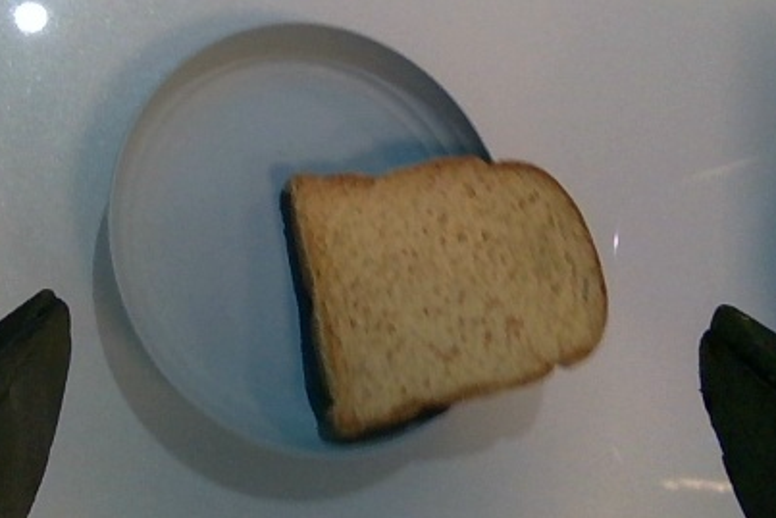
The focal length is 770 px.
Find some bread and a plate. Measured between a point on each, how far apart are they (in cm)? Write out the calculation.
Bread: pixel (451, 276), depth ≈ 34.8 cm
Plate: pixel (284, 99), depth ≈ 38.0 cm
Gap in the image plane ≈ 11.3 cm
Depth gap = 38.0 − 34.8 = 3.2 cm
Total distance = √(gap in the image plane² + depth gap²) = √(11.3² + 3.2²) = 11.7 cm
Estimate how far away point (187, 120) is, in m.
0.36
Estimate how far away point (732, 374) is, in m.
0.09
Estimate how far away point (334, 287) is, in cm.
33.4
